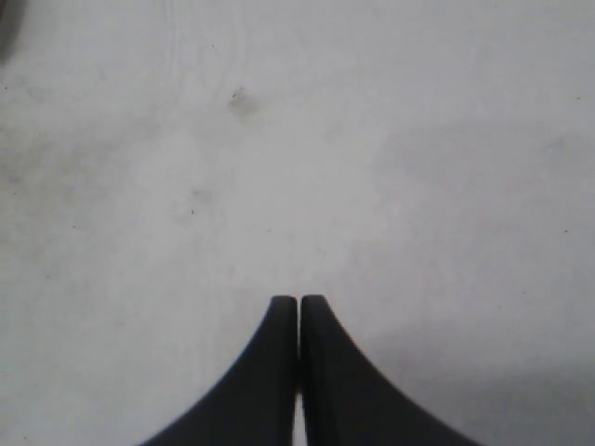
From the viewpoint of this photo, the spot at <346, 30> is 11 inches away.
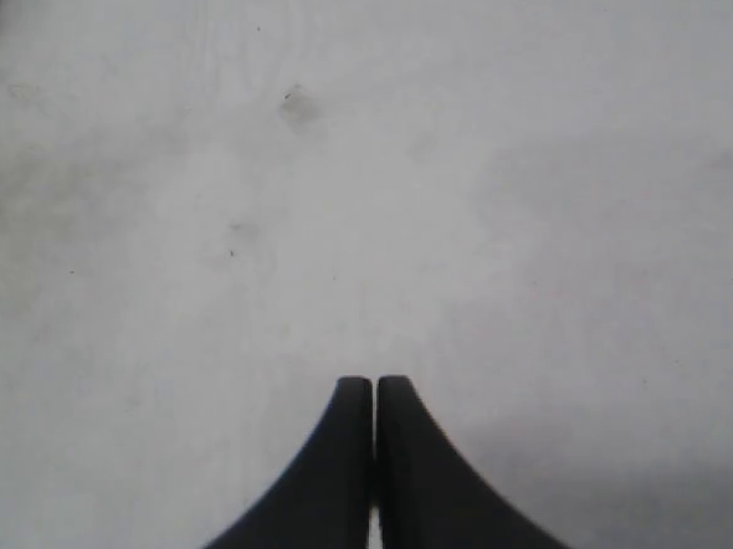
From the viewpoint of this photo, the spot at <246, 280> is 8 inches away.
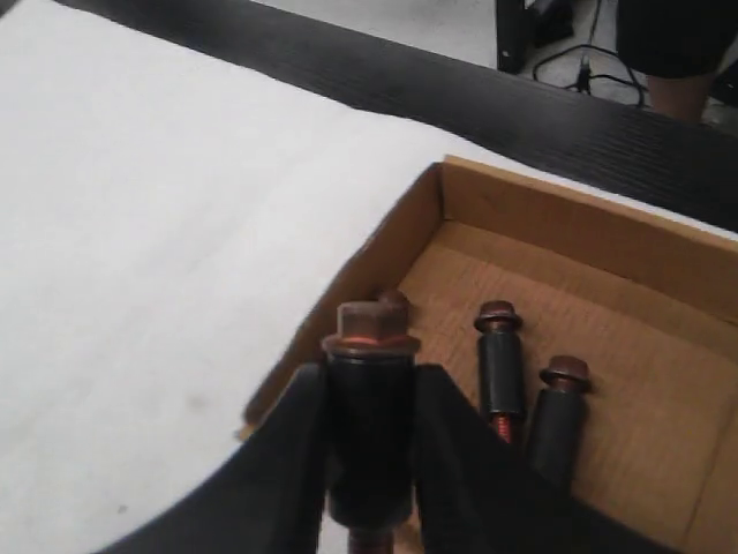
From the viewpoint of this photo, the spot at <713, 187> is 10 inches away.
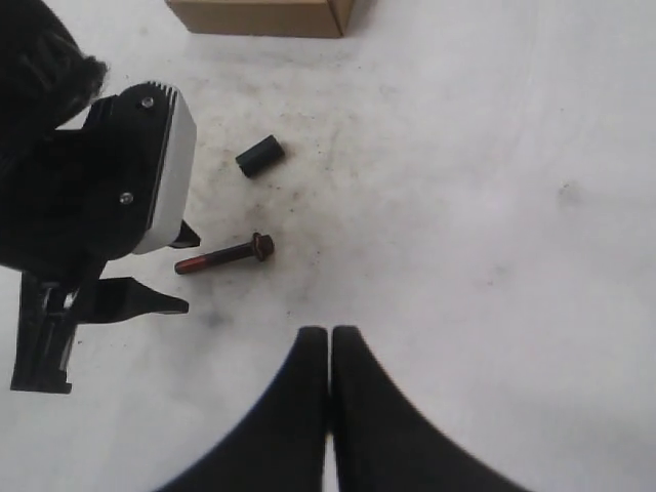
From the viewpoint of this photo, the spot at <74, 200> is 8 inches away.
